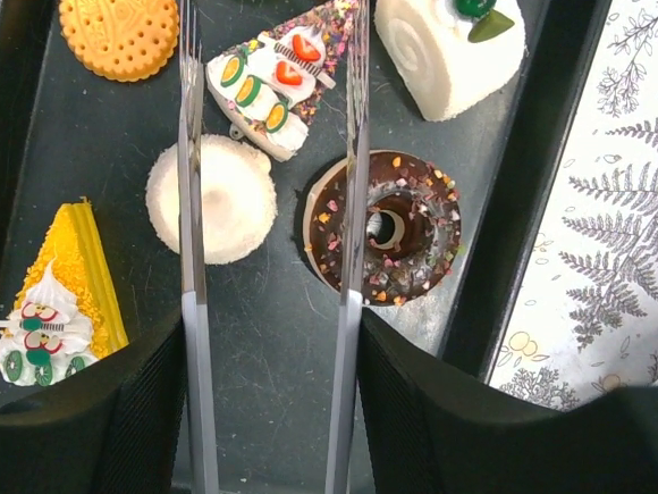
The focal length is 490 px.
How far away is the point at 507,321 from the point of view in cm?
22.7

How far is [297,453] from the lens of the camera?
0.24m

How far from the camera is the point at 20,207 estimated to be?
0.663ft

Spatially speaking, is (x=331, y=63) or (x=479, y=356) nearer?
(x=331, y=63)

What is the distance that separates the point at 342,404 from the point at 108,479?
70 mm

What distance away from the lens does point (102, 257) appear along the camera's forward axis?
206 mm

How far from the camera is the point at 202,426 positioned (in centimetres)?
12.5

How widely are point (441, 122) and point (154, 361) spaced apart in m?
0.18

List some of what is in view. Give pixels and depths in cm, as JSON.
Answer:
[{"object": "fruit-topped cake slice", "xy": [277, 76], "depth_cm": 18.3}, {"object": "black tray", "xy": [525, 179], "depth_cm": 23.0}]

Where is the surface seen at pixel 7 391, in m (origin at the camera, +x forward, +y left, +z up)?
(0.211, 0.149, -0.067)

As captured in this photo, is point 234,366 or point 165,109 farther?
point 234,366

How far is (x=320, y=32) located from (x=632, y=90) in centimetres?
16.6

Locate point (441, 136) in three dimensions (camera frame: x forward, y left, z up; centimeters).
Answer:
(23.5, -5.2, 5.2)

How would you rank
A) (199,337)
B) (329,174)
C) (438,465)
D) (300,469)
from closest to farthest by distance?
(438,465) → (199,337) → (329,174) → (300,469)

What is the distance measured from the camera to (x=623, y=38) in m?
0.25

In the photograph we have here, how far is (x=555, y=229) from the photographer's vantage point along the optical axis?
25.5 centimetres

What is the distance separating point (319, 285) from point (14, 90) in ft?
0.51

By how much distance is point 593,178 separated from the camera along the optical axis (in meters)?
0.26
